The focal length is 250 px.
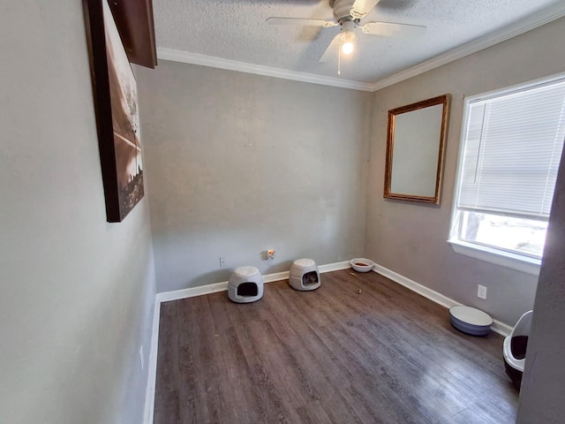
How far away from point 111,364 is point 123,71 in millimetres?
1266

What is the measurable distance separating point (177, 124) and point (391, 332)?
2.81 m

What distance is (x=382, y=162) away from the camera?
10.7ft

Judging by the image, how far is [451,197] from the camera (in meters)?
2.47

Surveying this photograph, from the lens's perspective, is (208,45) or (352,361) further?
(208,45)

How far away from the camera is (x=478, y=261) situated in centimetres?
229

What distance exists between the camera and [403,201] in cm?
301

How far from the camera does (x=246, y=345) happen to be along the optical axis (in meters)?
2.00

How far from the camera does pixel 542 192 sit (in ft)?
6.11

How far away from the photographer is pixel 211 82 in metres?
2.56

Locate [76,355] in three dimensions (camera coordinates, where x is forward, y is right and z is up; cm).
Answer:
(57, -48, -33)

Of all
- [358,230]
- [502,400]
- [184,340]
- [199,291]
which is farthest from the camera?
[358,230]

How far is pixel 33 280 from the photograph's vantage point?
423mm

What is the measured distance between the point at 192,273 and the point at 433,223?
269cm

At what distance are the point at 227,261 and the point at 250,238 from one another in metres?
0.38

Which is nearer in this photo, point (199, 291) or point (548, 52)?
point (548, 52)

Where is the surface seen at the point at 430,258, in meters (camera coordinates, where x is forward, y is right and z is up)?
(2.72, 1.63, -0.51)

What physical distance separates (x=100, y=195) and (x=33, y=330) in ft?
1.75

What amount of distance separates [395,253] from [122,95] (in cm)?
317

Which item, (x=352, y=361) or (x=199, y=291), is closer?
(x=352, y=361)

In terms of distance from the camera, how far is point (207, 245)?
2.78m

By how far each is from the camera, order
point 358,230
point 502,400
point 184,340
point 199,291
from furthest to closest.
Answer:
point 358,230, point 199,291, point 184,340, point 502,400

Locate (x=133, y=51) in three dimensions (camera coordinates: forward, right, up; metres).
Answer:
(1.54, -0.92, 1.00)
